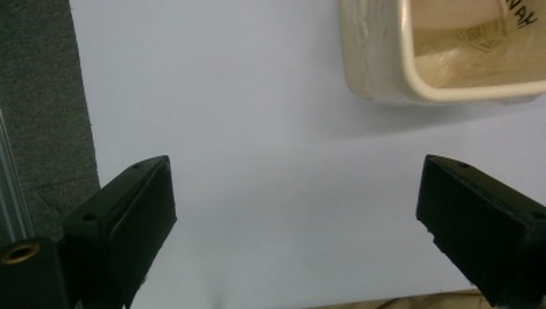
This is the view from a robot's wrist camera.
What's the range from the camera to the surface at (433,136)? 34.8 cm
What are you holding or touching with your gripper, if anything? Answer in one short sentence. My gripper isn't holding anything.
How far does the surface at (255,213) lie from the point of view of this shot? 34.8 cm
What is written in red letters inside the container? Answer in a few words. The large letters are black, not red.
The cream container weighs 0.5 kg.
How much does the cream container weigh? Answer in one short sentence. The cream container weighs 0.5 kg.
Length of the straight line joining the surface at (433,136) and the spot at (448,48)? 9.9 cm
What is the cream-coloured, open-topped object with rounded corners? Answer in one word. Container
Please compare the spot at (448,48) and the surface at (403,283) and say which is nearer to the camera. the spot at (448,48)
